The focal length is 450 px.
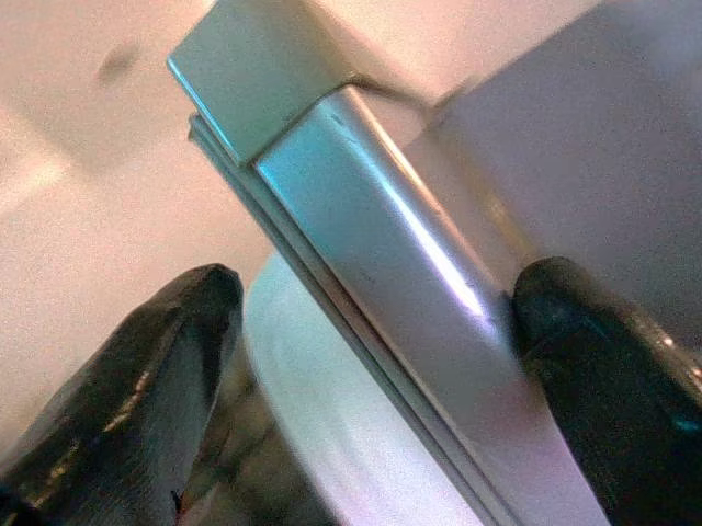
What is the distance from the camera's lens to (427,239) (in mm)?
89

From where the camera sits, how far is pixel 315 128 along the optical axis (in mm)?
92

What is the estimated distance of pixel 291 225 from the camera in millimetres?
100

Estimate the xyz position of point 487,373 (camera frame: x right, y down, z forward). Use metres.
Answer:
(0.027, 0.024, 0.090)

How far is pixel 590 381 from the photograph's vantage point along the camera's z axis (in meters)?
0.07

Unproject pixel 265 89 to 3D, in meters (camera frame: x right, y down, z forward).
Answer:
(-0.018, -0.035, 0.095)

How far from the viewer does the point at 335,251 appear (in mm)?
96

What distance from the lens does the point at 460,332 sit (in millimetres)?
91

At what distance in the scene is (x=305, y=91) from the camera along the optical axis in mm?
92

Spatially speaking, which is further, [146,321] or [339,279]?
[339,279]

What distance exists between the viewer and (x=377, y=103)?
100mm

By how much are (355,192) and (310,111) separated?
19 millimetres

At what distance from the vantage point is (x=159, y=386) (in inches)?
2.49

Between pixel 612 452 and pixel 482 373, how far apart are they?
2.6cm

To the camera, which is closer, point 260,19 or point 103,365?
point 103,365

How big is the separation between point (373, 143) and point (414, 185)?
0.01 m

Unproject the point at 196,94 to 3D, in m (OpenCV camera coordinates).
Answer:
(-0.036, -0.037, 0.103)

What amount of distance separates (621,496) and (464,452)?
3.2 cm

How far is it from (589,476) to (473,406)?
23mm
